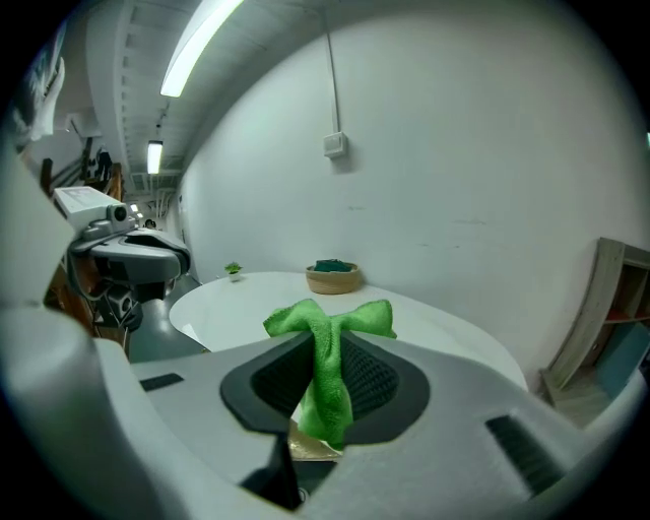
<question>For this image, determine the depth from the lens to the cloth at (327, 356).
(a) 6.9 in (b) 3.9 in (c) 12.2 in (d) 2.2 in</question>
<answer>b</answer>
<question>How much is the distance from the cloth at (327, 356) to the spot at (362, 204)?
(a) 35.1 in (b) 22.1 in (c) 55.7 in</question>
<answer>b</answer>
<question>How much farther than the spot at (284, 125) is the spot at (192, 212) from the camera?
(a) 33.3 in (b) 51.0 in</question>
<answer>b</answer>
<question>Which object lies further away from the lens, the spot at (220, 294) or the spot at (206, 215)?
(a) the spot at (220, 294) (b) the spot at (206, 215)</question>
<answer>b</answer>
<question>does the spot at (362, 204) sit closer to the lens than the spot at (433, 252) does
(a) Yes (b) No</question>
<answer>b</answer>
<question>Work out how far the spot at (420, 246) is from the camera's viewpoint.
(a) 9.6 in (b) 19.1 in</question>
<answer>b</answer>
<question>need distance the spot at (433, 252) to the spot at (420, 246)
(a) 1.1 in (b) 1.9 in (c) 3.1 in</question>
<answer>b</answer>
